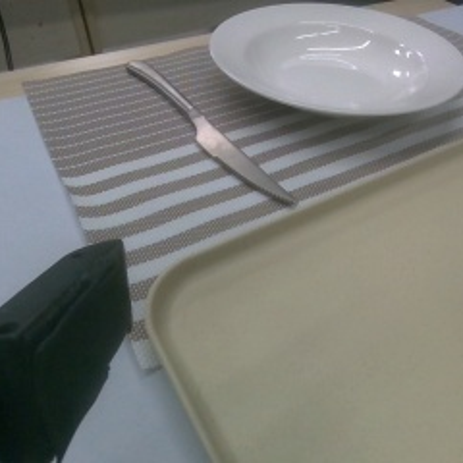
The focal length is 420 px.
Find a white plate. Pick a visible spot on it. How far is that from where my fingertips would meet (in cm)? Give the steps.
Where the fingertips would meet: pixel (304, 259), depth ≈ 11.4 cm
White plate: pixel (340, 60), depth ≈ 38.4 cm
Ahead = object depth - fingertip depth = 38.4 - 11.4 = 27.0 cm
Right of the fingertips ≈ 5.7 cm
Down from the fingertips ≈ -16.5 cm
Straight-line distance = √(ahead² + right² + down²) = √(27.0² + 5.7² + (-16.5)²) = 32.2 cm
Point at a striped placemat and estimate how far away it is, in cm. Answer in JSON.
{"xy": [155, 197], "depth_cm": 25.8}
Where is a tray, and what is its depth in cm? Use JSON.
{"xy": [334, 359], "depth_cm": 18.8}
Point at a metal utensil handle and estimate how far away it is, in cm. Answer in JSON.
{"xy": [139, 68], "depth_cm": 36.9}
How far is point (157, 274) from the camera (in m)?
0.22
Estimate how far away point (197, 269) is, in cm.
21.3
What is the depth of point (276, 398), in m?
0.18
